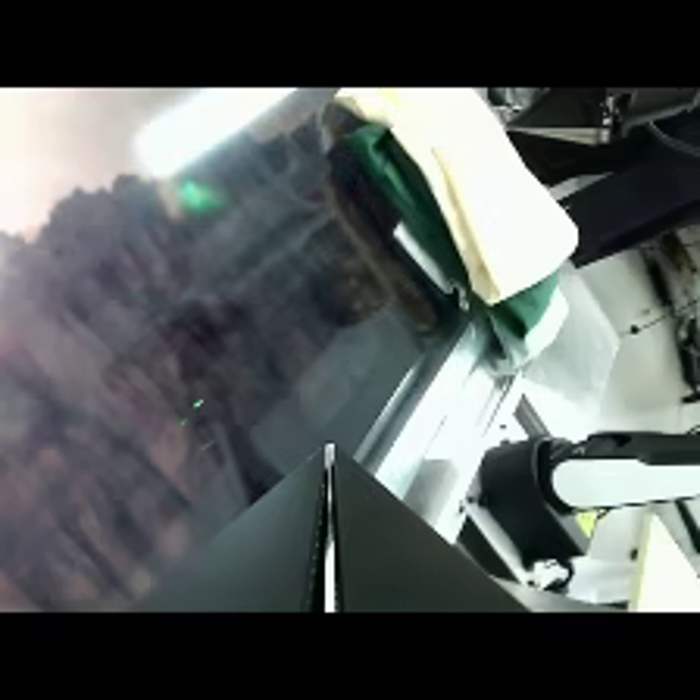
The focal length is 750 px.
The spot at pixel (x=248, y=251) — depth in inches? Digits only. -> 28.2
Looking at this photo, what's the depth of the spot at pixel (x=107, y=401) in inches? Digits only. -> 22.3
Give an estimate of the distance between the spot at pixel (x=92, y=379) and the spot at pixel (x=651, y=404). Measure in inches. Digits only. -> 122.6
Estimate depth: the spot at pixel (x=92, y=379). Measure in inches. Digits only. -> 22.2
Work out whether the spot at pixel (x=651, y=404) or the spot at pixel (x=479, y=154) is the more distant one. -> spot at pixel (x=651, y=404)
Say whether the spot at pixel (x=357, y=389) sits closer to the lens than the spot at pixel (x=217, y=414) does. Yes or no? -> no
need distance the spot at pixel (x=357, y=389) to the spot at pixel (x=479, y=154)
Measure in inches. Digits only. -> 14.0
